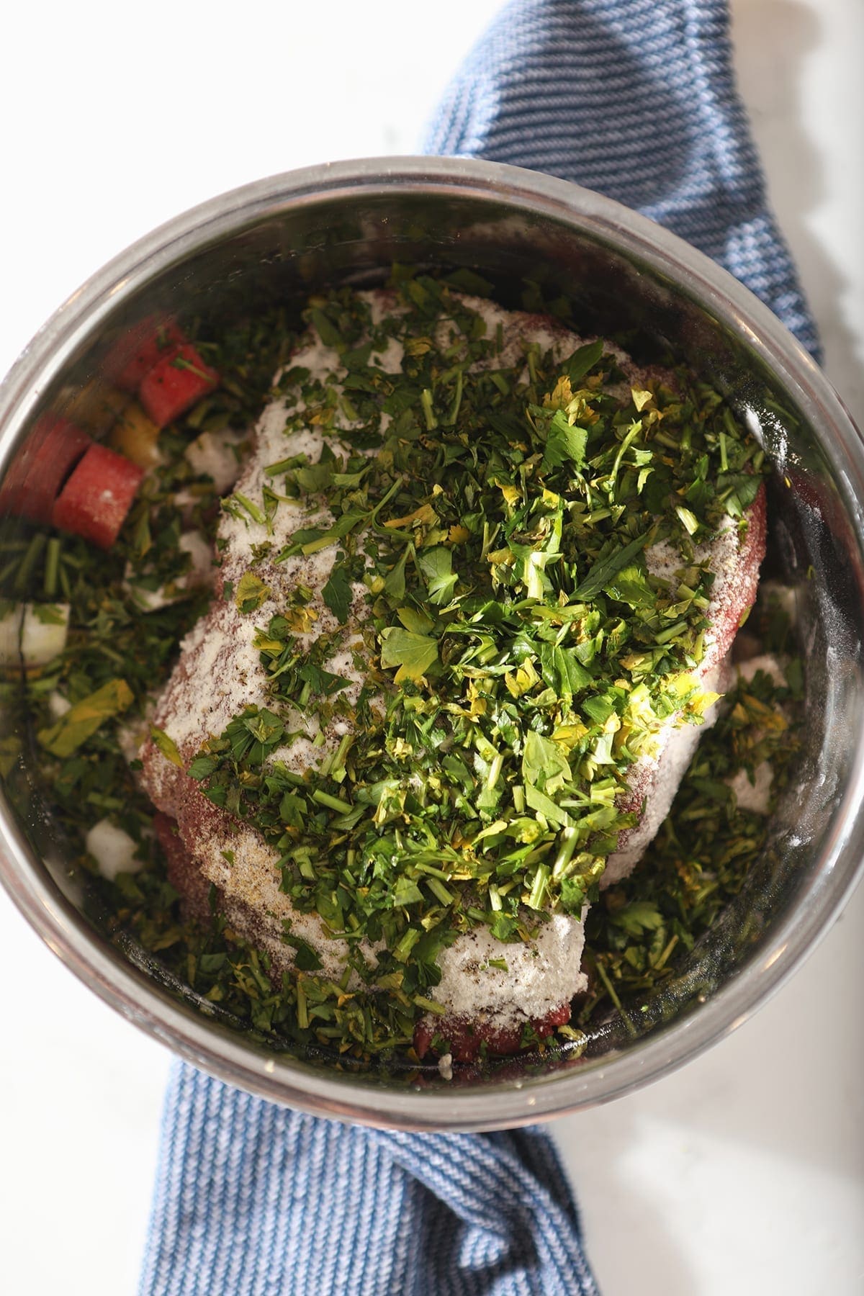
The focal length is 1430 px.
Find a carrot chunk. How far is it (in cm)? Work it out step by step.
Position in the image: (97, 495)
Edge pixels: (78, 534), (118, 455)
Size in pixels = sqrt((118 - 78)^2 + (534 - 455)^2) = 89 px
Physical size: about 2.4 cm
Distance = focal length * physical size / size in pixels = 1430 * 2.4 / 89 = 38.6 cm
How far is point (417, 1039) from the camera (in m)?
0.35
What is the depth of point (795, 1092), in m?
0.40
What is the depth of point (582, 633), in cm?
33.8
